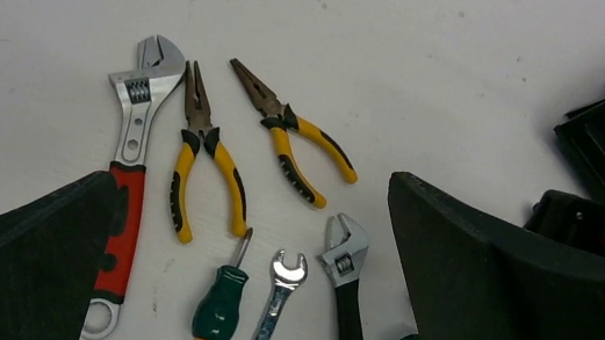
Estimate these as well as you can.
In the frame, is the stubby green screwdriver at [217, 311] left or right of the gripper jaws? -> left
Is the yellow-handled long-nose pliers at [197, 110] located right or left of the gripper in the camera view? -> left
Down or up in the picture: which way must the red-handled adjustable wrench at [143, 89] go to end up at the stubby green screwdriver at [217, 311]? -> down
